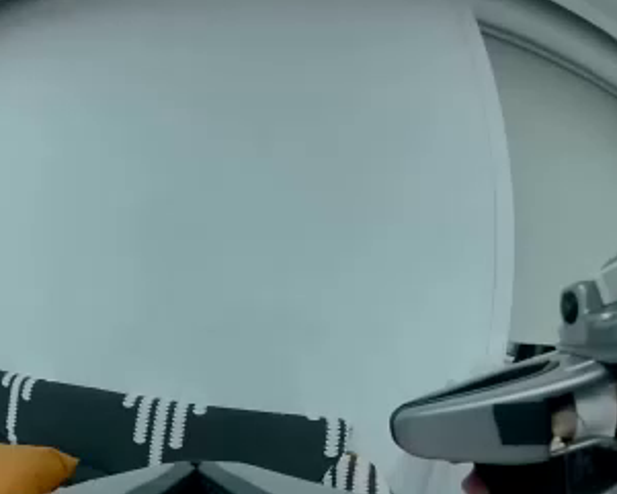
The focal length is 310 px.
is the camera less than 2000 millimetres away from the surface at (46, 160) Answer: Yes
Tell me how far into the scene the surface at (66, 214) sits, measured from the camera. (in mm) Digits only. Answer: 990
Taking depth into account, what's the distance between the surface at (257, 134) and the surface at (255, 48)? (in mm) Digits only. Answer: 408
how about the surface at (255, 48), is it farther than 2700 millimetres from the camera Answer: No
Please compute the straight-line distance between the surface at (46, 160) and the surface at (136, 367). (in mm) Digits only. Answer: 975
